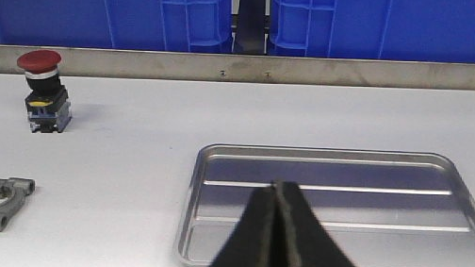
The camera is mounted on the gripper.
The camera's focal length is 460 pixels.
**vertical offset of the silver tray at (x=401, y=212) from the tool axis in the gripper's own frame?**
15.5 centimetres down.

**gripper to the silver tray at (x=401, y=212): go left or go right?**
Right.

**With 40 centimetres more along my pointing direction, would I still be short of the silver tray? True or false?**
False.

